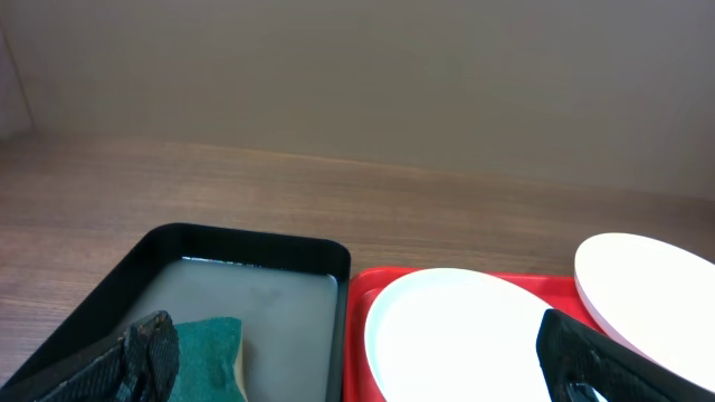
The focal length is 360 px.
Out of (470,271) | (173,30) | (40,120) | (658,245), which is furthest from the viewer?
(40,120)

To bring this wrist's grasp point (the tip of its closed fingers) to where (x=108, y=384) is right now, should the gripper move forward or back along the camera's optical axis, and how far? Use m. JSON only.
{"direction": "back", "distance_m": 0.024}

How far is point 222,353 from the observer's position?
239 mm

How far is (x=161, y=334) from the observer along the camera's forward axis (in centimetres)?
8.9

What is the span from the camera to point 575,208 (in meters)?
0.549

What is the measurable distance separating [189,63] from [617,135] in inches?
27.05

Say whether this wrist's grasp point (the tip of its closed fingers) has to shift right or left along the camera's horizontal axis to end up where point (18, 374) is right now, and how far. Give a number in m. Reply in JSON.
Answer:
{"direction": "left", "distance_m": 0.189}

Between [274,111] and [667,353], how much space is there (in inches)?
21.55

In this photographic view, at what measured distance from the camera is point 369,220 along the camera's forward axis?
18.02 inches

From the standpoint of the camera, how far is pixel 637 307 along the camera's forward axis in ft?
1.152

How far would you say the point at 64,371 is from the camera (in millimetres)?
64

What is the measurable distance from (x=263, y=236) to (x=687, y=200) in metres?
0.713

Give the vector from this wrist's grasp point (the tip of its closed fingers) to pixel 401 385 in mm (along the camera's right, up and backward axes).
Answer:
(32, -100, -167)

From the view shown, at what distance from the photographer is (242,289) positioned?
1.072ft

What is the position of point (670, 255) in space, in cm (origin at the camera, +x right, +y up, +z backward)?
(34.3, -5.8, -39.4)

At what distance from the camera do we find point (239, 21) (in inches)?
19.95

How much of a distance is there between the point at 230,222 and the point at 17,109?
1.427 feet

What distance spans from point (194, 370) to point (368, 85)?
446mm

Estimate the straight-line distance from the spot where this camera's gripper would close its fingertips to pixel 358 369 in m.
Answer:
0.192

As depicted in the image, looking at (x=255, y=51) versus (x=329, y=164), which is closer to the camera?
(x=255, y=51)

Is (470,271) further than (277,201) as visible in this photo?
No

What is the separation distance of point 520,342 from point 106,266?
383 mm

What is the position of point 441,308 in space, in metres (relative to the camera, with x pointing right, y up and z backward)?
(0.077, -0.098, -0.333)

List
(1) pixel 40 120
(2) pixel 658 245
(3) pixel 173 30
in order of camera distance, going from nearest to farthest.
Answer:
(2) pixel 658 245 < (3) pixel 173 30 < (1) pixel 40 120

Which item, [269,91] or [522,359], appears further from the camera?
[269,91]

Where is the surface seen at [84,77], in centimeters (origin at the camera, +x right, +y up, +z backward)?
(-41.5, 18.8, -54.3)

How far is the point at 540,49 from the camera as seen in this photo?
0.528 m
